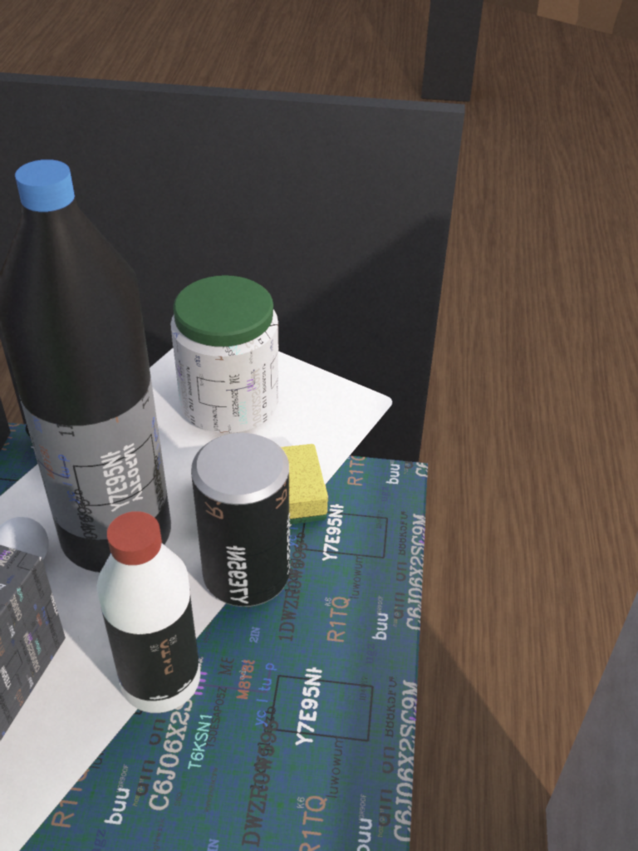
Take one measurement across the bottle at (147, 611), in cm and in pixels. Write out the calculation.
True size ≈ 5.4 cm
Edge pixels: (103, 618), (191, 605)
Size in pixels = √((191 − 103)² + (618 − 605)²) = 89 px
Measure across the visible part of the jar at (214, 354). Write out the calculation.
True size ≈ 8.6 cm
Edge pixels: (175, 355), (278, 353)
Size in pixels = √((278 − 175)² + (355 − 353)²) = 103 px
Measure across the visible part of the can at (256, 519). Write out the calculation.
True size ≈ 6.4 cm
Edge pixels: (196, 520), (289, 519)
Size in pixels = √((289 − 196)² + (520 − 519)²) = 93 px
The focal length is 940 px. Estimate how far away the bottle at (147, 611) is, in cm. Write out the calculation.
Distance = focal length × true size / size in pixels = 940 × 5.4 / 89 = 57.0 cm
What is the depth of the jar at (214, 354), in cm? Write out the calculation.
Distance = focal length × true size / size in pixels = 940 × 8.6 / 103 = 78.5 cm
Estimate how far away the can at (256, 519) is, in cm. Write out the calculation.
Distance = focal length × true size / size in pixels = 940 × 6.4 / 93 = 64.7 cm
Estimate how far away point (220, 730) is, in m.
0.62
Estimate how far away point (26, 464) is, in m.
0.79
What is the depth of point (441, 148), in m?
0.97
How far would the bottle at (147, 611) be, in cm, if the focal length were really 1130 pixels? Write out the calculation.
Distance = focal length × true size / size in pixels = 1130 × 5.4 / 89 = 68.6 cm
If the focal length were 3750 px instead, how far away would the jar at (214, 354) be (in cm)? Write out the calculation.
Distance = focal length × true size / size in pixels = 3750 × 8.6 / 103 = 313.1 cm
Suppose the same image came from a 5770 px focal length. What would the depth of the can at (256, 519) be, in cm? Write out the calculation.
Distance = focal length × true size / size in pixels = 5770 × 6.4 / 93 = 397.1 cm
